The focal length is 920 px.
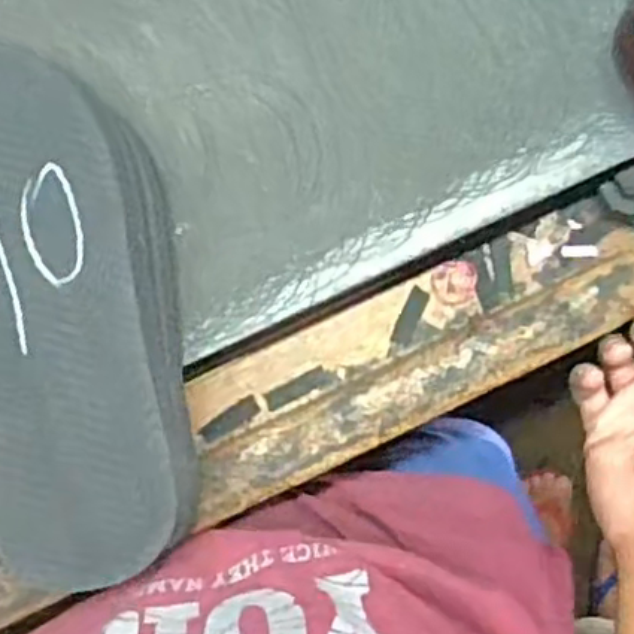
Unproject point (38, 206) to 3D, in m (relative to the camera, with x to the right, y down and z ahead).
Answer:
(-0.123, -0.049, 0.408)

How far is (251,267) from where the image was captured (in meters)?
0.480

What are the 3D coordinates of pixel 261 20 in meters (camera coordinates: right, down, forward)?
(-0.029, -0.158, 0.487)

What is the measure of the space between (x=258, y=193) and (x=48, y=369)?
14.6 cm

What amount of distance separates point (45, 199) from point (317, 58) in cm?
16.8

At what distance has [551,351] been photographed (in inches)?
20.10

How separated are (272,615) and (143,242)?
17.7 cm

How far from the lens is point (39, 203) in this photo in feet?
1.338

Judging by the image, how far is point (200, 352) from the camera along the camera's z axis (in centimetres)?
47.6

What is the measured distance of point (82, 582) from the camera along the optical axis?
1.338 ft

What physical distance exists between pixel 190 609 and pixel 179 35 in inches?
11.37

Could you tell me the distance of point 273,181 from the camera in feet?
1.588

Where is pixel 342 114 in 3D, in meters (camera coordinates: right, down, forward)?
(0.014, -0.108, 0.487)

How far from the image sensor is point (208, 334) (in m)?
0.476

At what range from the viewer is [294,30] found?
48.7 cm

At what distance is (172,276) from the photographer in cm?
47.4

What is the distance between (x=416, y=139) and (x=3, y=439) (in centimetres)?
25.4

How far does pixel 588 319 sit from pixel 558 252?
0.054 metres
